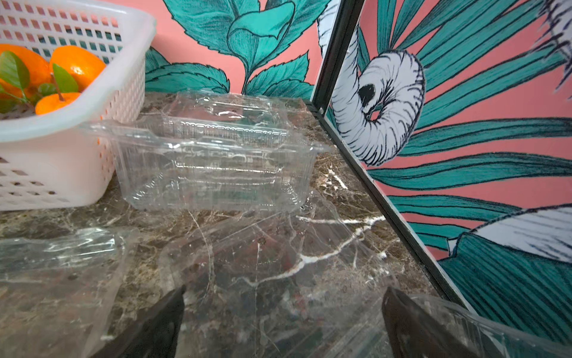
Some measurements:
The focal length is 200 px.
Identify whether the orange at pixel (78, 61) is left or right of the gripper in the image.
Horizontally, the orange at pixel (78, 61) is offset from the gripper to the left.
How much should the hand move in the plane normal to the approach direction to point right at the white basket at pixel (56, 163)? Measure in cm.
The in-plane displacement from the gripper axis to the white basket at pixel (56, 163) amounts to 15.7 centimeters to the left and 3.8 centimeters up.
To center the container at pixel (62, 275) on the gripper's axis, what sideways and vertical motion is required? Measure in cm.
The in-plane displacement from the gripper axis to the container at pixel (62, 275) amounts to 17.1 centimeters to the left and 3.9 centimeters down.
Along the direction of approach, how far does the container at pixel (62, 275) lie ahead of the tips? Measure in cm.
The gripper's remaining advance to be level with the container at pixel (62, 275) is 4.5 centimeters.
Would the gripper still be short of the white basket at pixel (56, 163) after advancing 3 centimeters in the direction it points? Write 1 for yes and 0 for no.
1
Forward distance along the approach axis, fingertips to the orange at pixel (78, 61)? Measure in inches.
Depth-wise, along the approach, the orange at pixel (78, 61) lies in front of the fingers by 8.3 inches.
